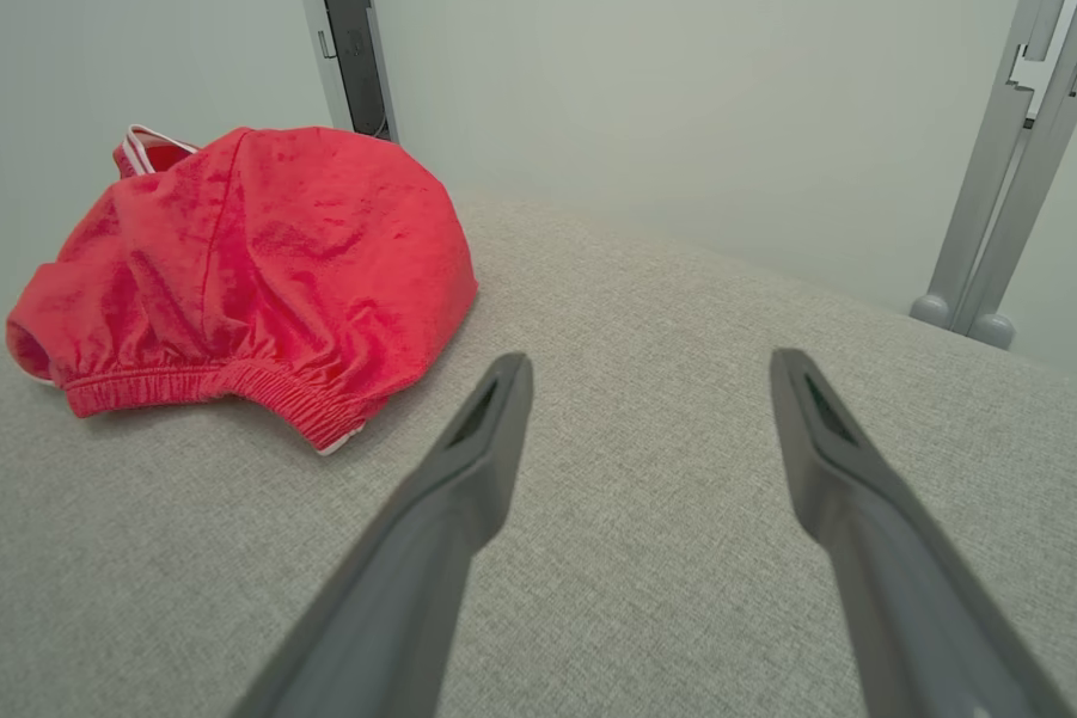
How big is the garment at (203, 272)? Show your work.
Physical span ≈ 21.4 cm
Endpoints: (60, 251), (465, 311)
Apparent span = sqrt((465 - 60)^2 + (311 - 251)^2) = 409 px
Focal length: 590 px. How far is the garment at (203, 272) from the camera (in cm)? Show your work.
Distance = focal length * physical span / apparent span = 590 * 21.4 / 409 = 30.9 cm
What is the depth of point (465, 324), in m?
0.347
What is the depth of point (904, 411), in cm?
28.8
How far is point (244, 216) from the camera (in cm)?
30.7
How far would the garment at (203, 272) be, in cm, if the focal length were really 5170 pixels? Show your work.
Distance = focal length * physical span / apparent span = 5170 * 21.4 / 409 = 270.5 cm
